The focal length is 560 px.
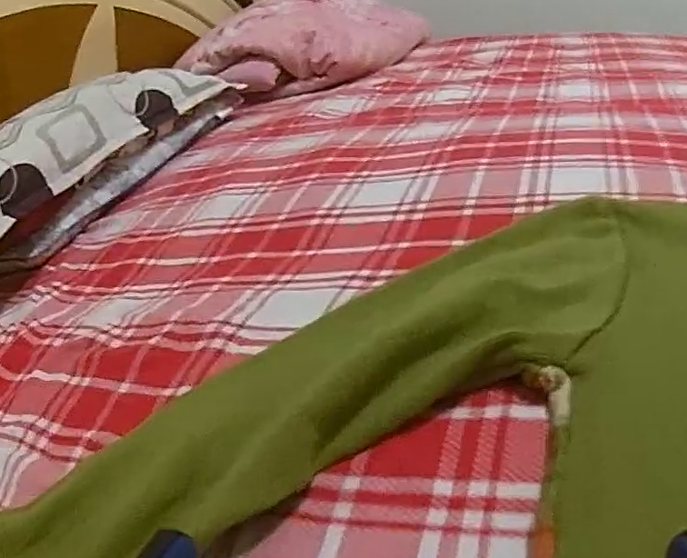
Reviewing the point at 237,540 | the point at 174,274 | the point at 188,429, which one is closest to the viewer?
the point at 237,540

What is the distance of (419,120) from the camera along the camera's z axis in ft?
2.044

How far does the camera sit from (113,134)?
0.665 m

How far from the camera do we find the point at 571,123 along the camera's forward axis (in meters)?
0.526

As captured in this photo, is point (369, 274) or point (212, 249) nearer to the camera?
point (369, 274)

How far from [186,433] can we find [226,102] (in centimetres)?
74.9

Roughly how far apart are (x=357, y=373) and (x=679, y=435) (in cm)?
13.5

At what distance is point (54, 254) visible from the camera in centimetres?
58.5

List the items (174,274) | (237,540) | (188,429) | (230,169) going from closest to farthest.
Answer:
(237,540) → (188,429) → (174,274) → (230,169)

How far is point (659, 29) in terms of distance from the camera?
1526mm

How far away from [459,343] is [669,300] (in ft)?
0.372

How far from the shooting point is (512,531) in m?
0.172

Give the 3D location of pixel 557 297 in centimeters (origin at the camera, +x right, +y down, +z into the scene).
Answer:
(10.6, 0.8, 26.2)

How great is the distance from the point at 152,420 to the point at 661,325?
0.832ft

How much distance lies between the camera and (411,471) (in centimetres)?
20.8

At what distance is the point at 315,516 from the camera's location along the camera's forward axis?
0.201m

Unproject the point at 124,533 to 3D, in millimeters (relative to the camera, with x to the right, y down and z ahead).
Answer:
(-96, 101, 202)

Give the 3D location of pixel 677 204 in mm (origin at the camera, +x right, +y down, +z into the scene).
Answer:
(226, -59, 331)

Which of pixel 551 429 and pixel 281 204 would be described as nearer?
pixel 551 429

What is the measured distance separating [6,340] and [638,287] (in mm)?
472

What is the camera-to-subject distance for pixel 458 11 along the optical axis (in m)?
1.657

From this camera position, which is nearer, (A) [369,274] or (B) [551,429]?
(B) [551,429]

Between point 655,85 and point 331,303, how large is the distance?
1.900 ft
